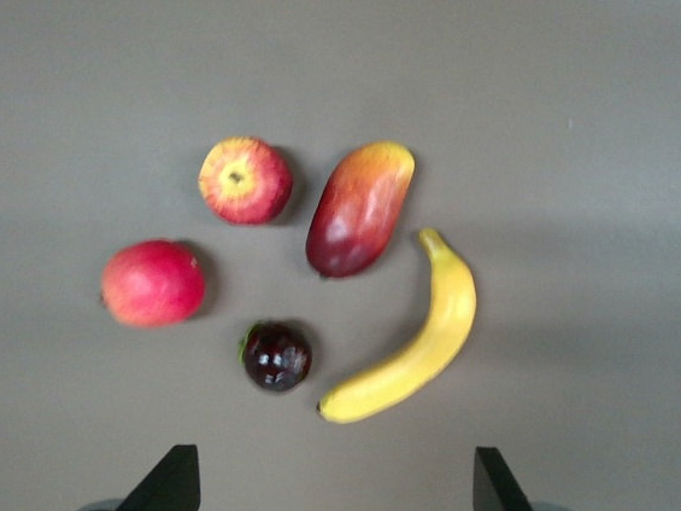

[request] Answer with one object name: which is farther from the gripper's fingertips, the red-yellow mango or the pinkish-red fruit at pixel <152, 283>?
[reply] pinkish-red fruit
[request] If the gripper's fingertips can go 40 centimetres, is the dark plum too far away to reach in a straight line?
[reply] no
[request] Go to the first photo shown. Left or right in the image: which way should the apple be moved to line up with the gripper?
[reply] right
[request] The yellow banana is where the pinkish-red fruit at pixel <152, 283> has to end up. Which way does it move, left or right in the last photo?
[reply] right
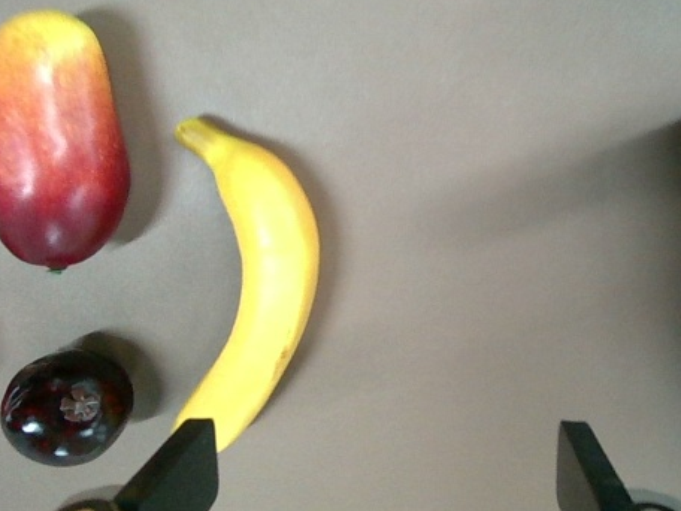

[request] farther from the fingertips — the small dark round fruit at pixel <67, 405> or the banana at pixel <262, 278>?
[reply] small dark round fruit
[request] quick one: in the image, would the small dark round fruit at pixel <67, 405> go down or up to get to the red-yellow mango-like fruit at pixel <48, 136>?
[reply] up
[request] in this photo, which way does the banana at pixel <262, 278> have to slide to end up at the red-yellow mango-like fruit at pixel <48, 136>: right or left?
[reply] left
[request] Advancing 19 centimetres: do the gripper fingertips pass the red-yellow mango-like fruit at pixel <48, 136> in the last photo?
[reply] yes
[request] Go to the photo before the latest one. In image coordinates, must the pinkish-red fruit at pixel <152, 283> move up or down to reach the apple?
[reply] up
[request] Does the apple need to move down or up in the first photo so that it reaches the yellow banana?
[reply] down
